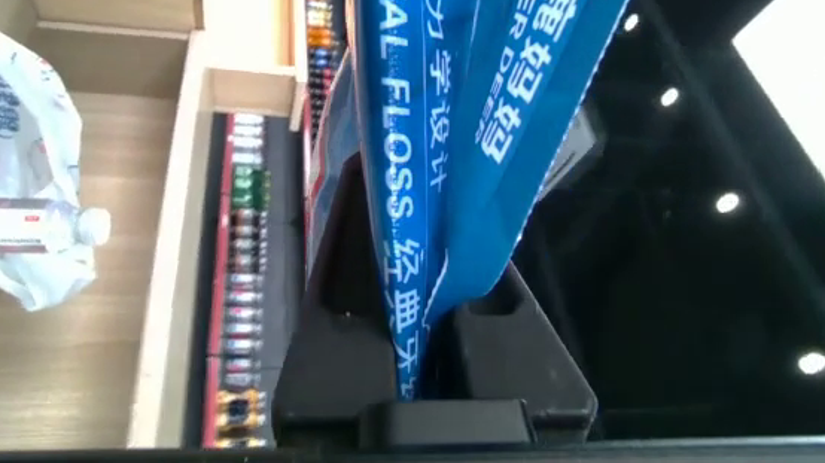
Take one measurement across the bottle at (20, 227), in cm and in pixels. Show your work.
Physical span: about 5.6 cm
Endpoints: (20, 198), (20, 252)
Span in pixels = 252 - 198 = 54 px
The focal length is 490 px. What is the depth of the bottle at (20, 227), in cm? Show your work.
Depth = focal length * physical span / span in pixels = 490 * 5.6 / 54 = 50.8 cm
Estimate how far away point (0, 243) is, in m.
0.489
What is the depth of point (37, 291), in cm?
54.4
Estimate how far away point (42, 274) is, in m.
0.536
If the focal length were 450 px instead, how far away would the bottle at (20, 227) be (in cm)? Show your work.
Depth = focal length * physical span / span in pixels = 450 * 5.6 / 54 = 46.7 cm
